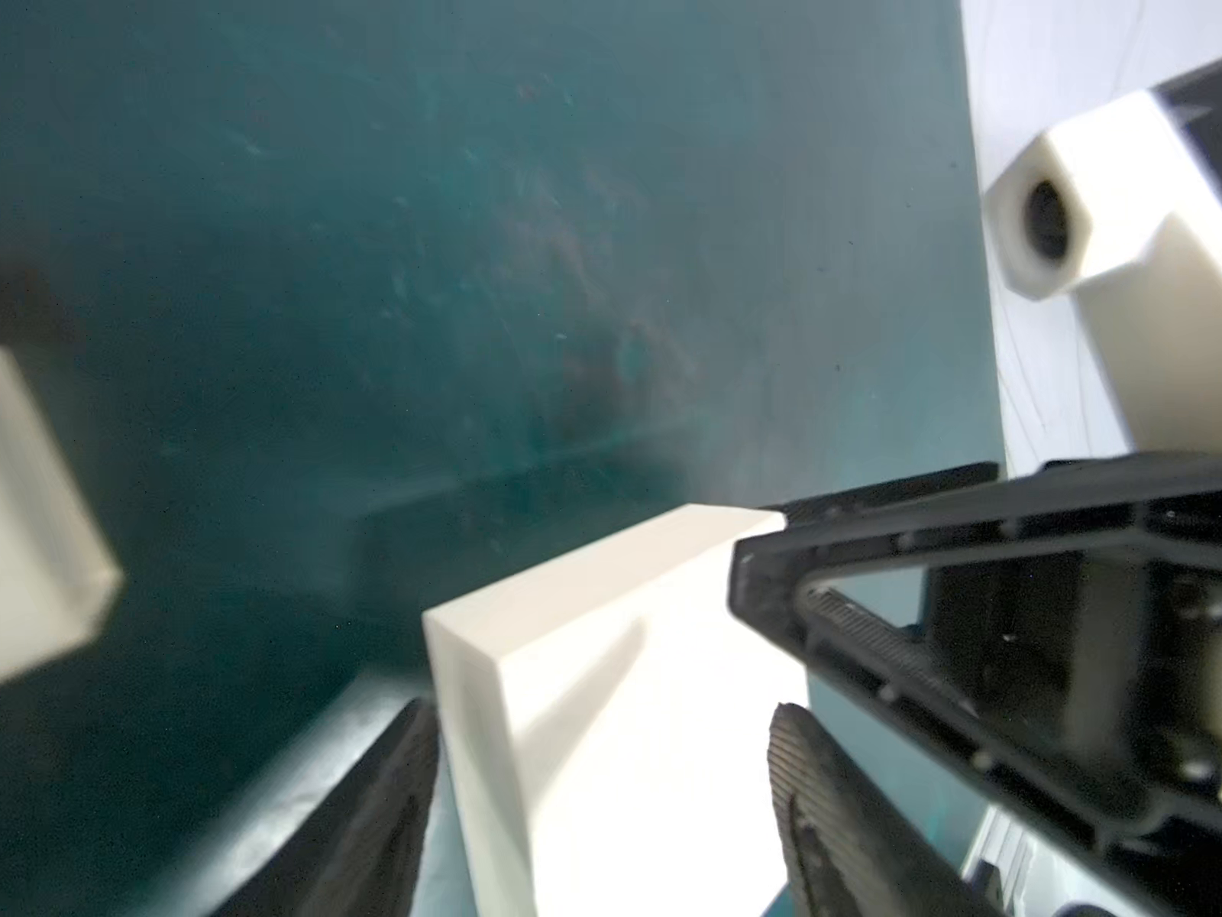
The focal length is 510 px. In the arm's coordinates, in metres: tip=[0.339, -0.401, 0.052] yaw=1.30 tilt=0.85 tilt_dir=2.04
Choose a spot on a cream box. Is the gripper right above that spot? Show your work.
Cream box: at (576, 635)
Spot straight below the gripper: (605, 733)
Error right in the image ~ -0.007 m
Error up in the image ~ 0.019 m
Image right, in the arm's axes = (cos(yaw), sin(yaw)) = (cos(1.30), sin(1.30)) = (0.267, 0.964)
Image up, in the arm's axes = (-sin(yaw), cos(yaw)) = (-0.964, 0.267)
Move = error right * image right + error up * image up = -0.007 * (0.267, 0.964) + 0.019 * (-0.964, 0.267) = (-0.020, -0.002) m
New position = tip + move = (0.339, -0.401) + (-0.020, -0.002) = (0.319, -0.403) m
Distance to move = sqrt((-0.020)**2 + (-0.002)**2) = 0.02010 m
Lined up (within 0.02 m)? 0.02010 >= 0.02, so no
